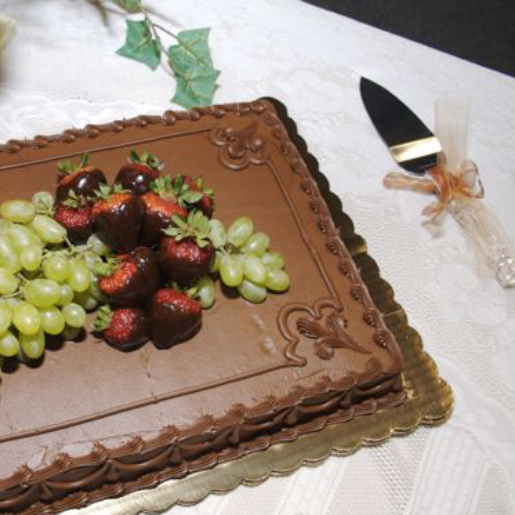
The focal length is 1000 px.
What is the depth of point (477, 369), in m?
0.82
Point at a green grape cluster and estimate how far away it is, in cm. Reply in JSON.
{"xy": [13, 294], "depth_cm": 72.8}
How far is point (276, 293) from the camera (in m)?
0.77
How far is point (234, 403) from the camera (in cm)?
73.2
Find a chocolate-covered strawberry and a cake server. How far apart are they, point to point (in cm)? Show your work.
Chocolate-covered strawberry: pixel (187, 249), depth ≈ 72.4 cm
Cake server: pixel (439, 180), depth ≈ 88.7 cm
Offset across the image ≈ 24.3 cm
Depth offset = 88.7 - 72.4 = 16.3 cm
Total distance = √(offset across the image² + depth offset²) = √(24.3² + 16.3²) = 29.3 cm
